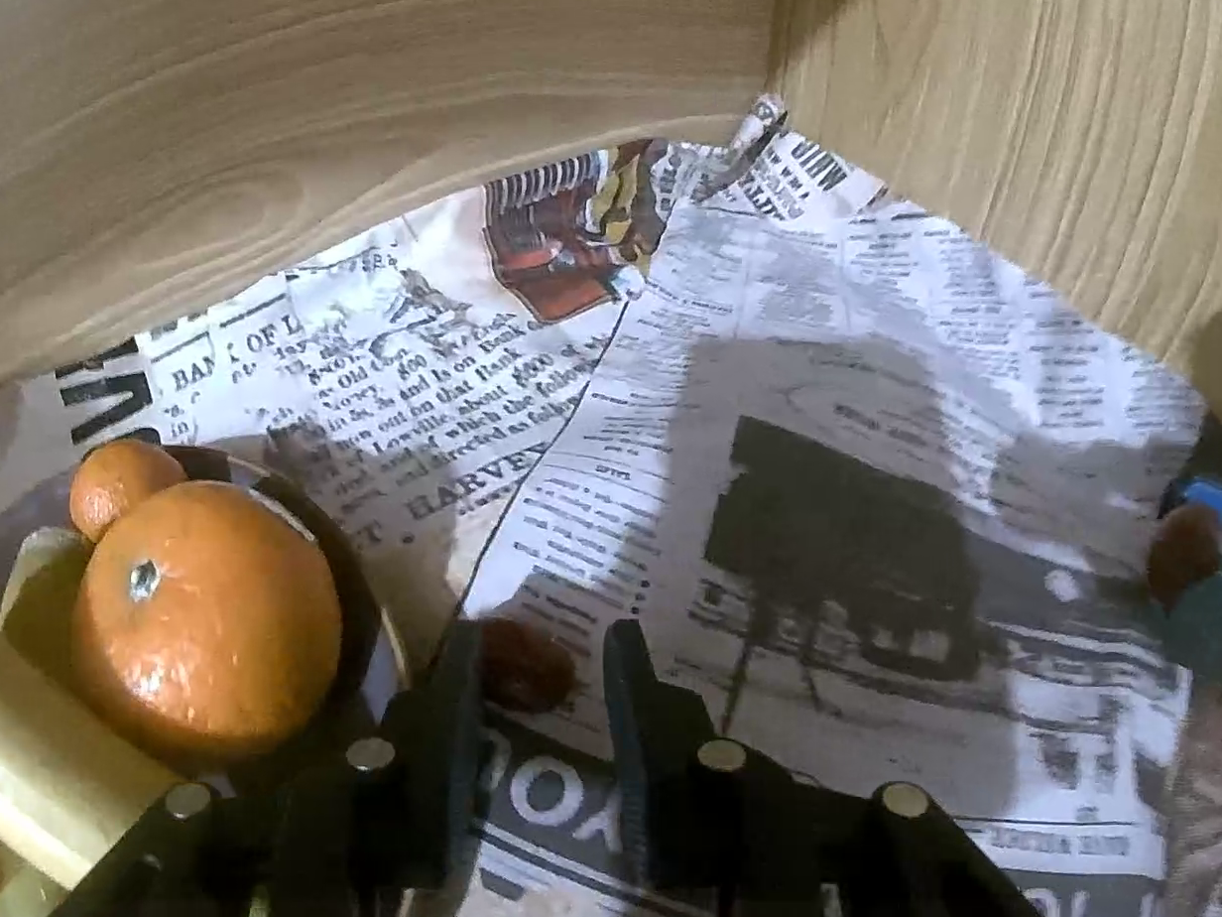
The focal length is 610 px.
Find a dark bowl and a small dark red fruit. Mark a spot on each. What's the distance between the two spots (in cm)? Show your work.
Dark bowl: pixel (371, 609), depth ≈ 12.9 cm
Small dark red fruit: pixel (535, 664), depth ≈ 13.8 cm
Offset across the image ≈ 3.9 cm
Depth offset = 13.8 - 12.9 = 0.9 cm
Straight-line distance = √(offset across the image² + depth offset²) = √(3.9² + 0.9²) = 4.0 cm
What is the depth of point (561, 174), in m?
0.266
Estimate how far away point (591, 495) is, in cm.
16.9
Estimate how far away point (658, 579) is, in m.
0.153
